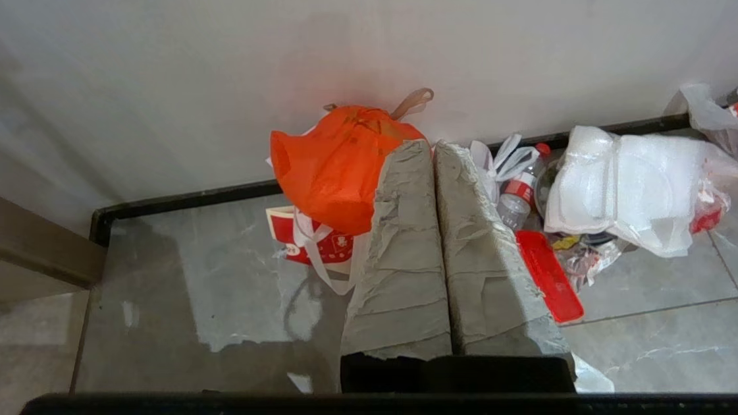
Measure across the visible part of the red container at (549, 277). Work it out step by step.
Actual span: about 17.0 cm
Endpoints: (524, 231), (573, 321)
Span in pixels = sqrt((573 - 524)^2 + (321 - 231)^2) = 102 px
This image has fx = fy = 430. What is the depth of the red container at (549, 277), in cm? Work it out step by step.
Depth = focal length * actual span / span in pixels = 430 * 17.0 / 102 = 71.7 cm
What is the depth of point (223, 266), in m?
0.846
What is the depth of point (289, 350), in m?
0.764
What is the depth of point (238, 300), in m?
0.811
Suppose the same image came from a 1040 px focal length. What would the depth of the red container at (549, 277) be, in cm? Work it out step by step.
Depth = focal length * actual span / span in pixels = 1040 * 17.0 / 102 = 173.3 cm
